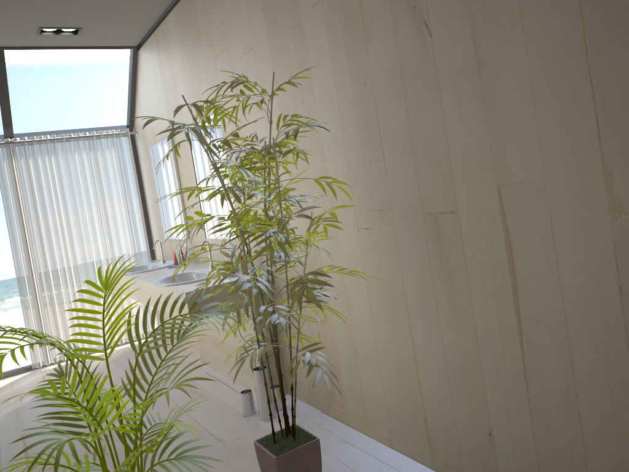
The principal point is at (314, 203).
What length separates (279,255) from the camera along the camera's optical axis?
7.47 ft

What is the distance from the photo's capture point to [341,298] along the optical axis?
2695mm

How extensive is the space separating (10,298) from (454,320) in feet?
47.5

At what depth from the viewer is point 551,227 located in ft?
5.38

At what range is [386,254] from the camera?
234 cm

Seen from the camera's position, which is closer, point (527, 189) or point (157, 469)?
point (527, 189)

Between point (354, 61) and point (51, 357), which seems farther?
point (51, 357)

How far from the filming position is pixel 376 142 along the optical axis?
2280mm

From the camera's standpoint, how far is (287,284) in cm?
210

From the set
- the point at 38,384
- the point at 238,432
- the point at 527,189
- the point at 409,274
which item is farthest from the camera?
the point at 38,384

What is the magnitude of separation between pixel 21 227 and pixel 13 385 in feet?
4.45

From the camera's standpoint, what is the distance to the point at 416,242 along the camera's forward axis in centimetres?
217

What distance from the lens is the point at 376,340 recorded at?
2.50 m

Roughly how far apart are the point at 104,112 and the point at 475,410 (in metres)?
14.5

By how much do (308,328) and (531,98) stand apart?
187 cm

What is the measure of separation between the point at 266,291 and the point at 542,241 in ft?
2.94

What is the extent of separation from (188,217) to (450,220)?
947mm

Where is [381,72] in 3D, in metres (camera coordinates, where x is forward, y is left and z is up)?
(2.18, -0.27, 0.53)

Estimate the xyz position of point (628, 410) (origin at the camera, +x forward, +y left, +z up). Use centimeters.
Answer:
(152, -88, -58)

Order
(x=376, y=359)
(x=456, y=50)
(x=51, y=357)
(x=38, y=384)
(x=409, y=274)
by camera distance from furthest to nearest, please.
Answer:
1. (x=51, y=357)
2. (x=38, y=384)
3. (x=376, y=359)
4. (x=409, y=274)
5. (x=456, y=50)

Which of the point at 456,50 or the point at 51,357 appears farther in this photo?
the point at 51,357

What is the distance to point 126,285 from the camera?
14.5 feet

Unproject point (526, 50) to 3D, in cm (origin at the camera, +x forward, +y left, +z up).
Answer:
(162, -63, 46)
